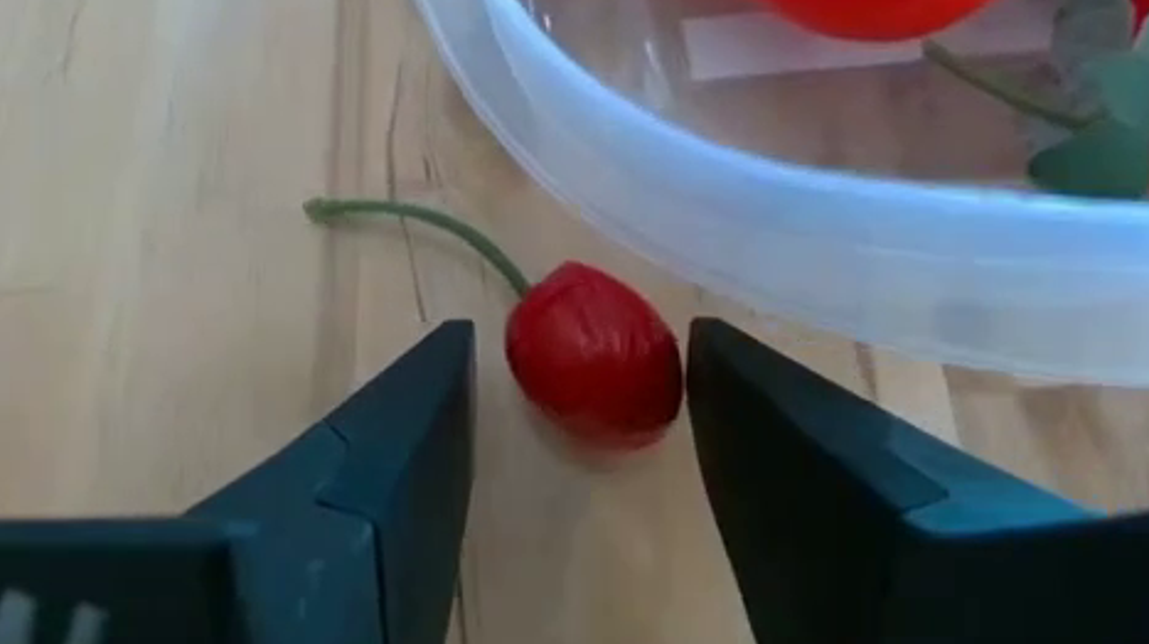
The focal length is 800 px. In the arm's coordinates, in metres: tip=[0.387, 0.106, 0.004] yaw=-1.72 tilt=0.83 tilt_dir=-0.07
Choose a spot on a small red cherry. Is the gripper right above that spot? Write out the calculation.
Small red cherry: pixel (594, 355)
Where the gripper would land: (590, 354)
Error right in the image ≈ 0.000 m
Error up in the image ≈ -0.002 m
Image right, in the arm's axes = (cos(yaw), sin(yaw)) = (cos(-1.72), sin(-1.72)) = (-0.149, -0.989)
Image up, in the arm's axes = (-sin(yaw), cos(yaw)) = (0.989, -0.149)
Move = error right × image right + error up × image up = 0.000 × (-0.149, -0.989) + (-0.002) × (0.989, -0.149) = (-0.002, 0.000) m
Goal = tip + move = (0.387, 0.106) + (-0.002, 0.000) = (0.385, 0.106) m
Distance to move = √((-0.002)² + 0.000²) = 0.002 m
Lined up (within 0.02 m)? 0.002 < 0.02, so yes
